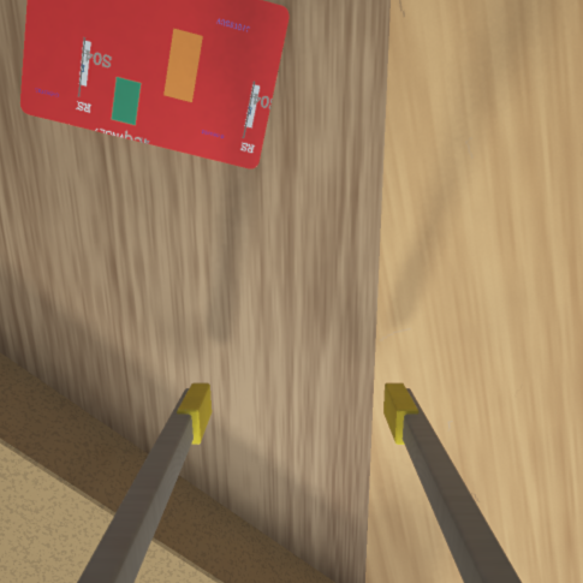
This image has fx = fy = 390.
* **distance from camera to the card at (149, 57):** 13 cm
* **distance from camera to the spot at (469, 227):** 15 cm
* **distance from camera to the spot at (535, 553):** 19 cm
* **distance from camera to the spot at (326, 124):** 14 cm
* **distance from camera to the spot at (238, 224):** 15 cm
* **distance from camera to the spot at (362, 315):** 16 cm
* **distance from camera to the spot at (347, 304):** 16 cm
